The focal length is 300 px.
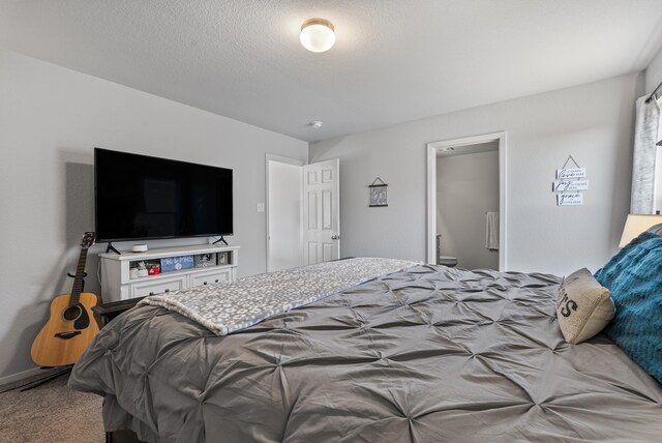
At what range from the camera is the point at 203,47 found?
2227 millimetres

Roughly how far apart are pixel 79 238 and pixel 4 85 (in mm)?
1261

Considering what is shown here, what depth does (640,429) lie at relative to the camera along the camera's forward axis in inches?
22.2

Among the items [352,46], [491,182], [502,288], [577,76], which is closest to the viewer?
[502,288]

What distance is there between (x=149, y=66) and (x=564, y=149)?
3.95 m

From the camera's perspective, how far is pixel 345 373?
31.0 inches

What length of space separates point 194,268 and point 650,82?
14.5 ft

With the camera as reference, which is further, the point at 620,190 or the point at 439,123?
the point at 439,123

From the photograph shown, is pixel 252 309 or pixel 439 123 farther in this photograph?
pixel 439 123

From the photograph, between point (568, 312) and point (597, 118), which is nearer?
point (568, 312)

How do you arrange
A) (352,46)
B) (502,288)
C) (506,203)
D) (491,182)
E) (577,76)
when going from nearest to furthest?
(502,288) < (352,46) < (577,76) < (506,203) < (491,182)

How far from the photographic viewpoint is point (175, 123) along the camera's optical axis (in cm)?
328

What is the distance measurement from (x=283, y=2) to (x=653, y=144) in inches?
121

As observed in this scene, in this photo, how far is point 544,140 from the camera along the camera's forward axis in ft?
10.3

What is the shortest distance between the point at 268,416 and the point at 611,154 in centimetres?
367

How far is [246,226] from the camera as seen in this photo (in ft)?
13.0

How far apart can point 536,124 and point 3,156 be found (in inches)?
188

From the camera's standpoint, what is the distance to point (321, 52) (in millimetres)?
2217

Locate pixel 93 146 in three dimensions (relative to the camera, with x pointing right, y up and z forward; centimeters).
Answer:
(-215, 68, 272)

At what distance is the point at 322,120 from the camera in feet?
12.8

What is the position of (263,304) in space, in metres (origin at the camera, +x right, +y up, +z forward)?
(-0.29, -0.36, 1.29)

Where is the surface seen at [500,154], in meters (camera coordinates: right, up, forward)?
(1.92, 0.76, 3.40)

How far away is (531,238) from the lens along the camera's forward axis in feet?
10.5
